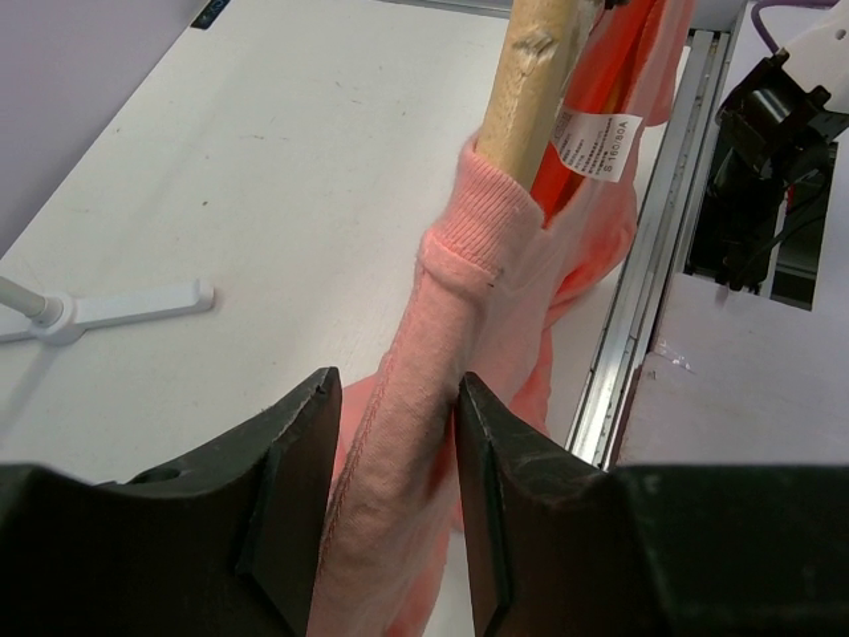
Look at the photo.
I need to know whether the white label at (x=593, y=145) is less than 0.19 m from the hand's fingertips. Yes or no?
yes
